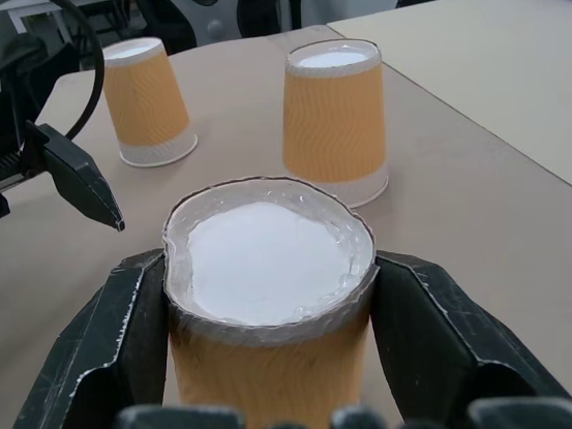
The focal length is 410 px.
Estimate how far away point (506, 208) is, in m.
0.238
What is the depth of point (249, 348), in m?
0.081
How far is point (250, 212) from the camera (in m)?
0.115
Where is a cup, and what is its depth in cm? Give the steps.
Position in the image: (155, 135)
Edges: (132, 39), (163, 164)
Size in the image = √((163 - 132)² + (164 - 39)²) = 129 px
True size ≈ 10.4 cm
Distance = focal length × true size / size in the image = 410 × 10.4 / 129 = 33.1 cm
